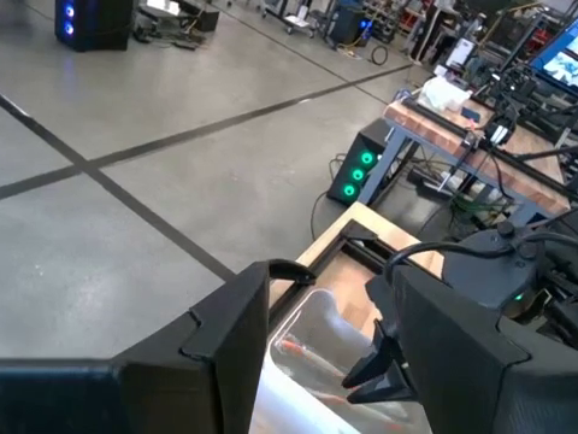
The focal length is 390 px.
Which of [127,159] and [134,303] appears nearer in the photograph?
[134,303]

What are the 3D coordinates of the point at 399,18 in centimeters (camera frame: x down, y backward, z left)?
(-298.9, -584.4, -166.3)

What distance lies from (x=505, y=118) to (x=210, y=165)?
1609 mm

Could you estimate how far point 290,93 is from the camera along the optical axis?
3829 millimetres

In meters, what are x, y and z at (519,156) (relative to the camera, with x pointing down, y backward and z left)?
(-0.261, -1.646, -0.991)

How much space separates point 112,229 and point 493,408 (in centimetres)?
184.2

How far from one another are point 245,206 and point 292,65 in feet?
9.48

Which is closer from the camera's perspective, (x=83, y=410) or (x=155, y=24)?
(x=83, y=410)

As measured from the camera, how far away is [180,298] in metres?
1.57

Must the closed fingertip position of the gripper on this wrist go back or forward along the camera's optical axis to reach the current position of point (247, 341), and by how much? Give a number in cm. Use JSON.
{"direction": "back", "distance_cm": 2.9}

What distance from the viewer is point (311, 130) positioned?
129.78 inches

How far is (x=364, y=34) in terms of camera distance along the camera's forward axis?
584.2cm

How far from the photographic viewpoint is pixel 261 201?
2289 millimetres

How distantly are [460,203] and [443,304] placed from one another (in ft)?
9.67

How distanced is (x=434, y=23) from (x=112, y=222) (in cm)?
544.6

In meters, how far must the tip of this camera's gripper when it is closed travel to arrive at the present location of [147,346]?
0.06

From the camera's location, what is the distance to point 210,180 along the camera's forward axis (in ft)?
7.43

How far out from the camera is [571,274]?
1.091 ft

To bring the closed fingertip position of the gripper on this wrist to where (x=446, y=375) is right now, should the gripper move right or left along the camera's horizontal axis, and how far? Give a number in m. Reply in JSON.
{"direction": "right", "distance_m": 0.019}

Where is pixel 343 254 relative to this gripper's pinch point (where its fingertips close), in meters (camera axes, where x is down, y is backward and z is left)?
(0.046, -0.573, -0.083)

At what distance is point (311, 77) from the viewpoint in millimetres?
4491

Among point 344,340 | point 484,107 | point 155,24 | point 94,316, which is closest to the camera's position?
point 344,340

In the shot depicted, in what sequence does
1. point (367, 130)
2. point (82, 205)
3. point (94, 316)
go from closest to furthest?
point (94, 316) → point (82, 205) → point (367, 130)

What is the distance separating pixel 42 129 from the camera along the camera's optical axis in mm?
2067

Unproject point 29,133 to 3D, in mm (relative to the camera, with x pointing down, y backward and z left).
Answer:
(-426, -2004, 1322)

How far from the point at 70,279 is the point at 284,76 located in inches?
128.56
